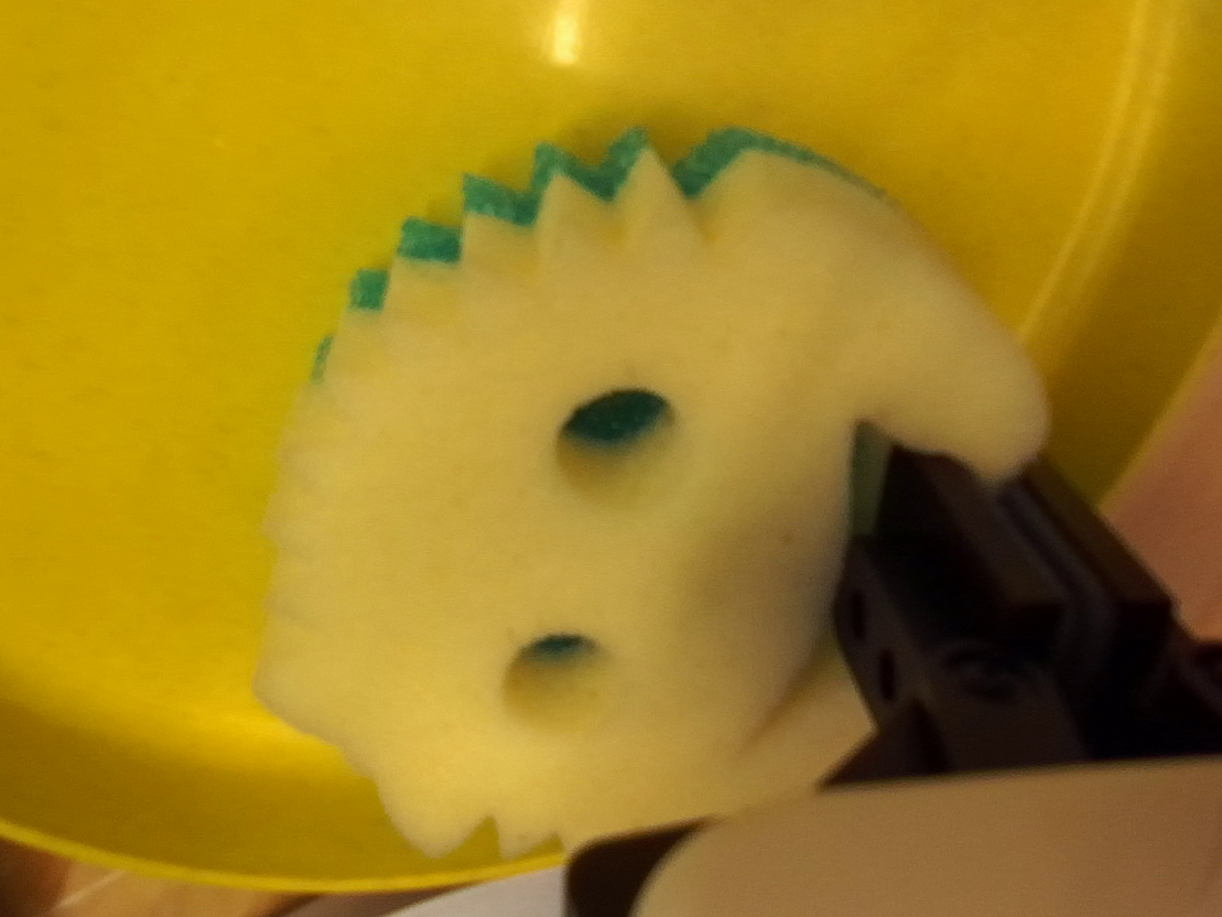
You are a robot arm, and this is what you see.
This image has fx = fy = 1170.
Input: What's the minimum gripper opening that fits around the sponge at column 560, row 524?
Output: A grasp on the sponge at column 560, row 524 requires a jaw opening of about 0.073 m.
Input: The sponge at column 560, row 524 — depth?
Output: From the lens, the sponge at column 560, row 524 is about 0.143 m away.
